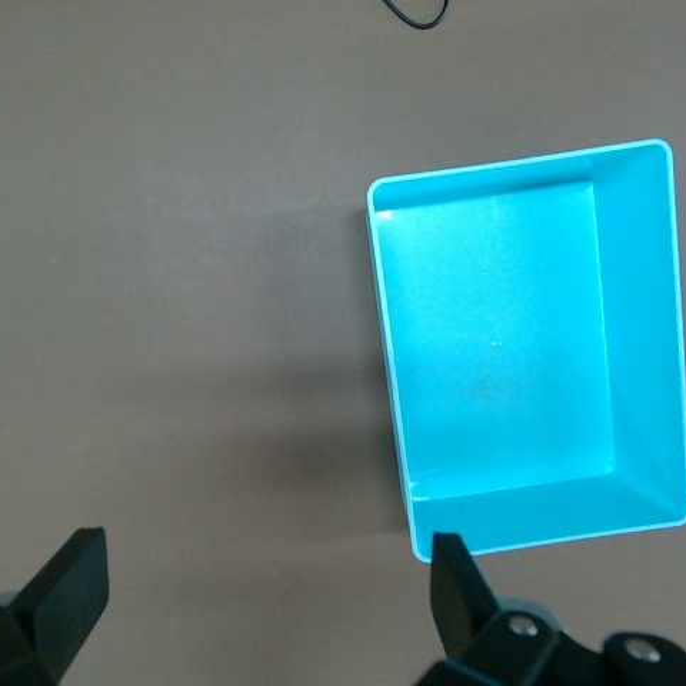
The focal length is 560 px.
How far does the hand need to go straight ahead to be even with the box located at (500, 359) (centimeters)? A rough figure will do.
38 cm.
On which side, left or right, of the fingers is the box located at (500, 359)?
Right.
